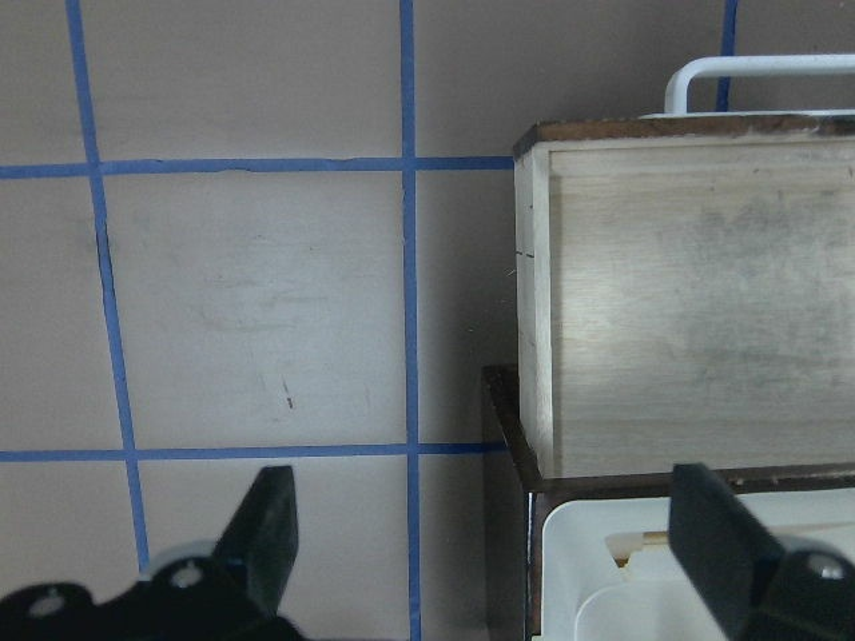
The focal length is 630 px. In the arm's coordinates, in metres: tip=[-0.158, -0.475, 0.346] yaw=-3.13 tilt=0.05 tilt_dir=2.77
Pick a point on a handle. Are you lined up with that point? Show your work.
Handle: pixel (826, 63)
Where the gripper would land: (444, 272)
Gap right in the image ~ 0.235 m
Gap up in the image ~ 0.138 m
Image right, in the arm's axes = (cos(yaw), sin(yaw)) = (cos(-3.13), sin(-3.13)) = (-1.000, -0.012)
Image up, in the arm's axes = (-sin(yaw), cos(yaw)) = (0.012, -1.000)
Move = gap right * image right + gap up * image up = 0.235 * (-1.000, -0.012) + 0.138 * (0.012, -1.000) = (-0.233, -0.141) m
Goal = tip + move = (-0.158, -0.475) + (-0.233, -0.141) = (-0.391, -0.616) m
Length of the move = sqrt((-0.233)**2 + (-0.141)**2) = 0.272 m
Lined up (within 0.02 m)? 0.272 >= 0.02, so no
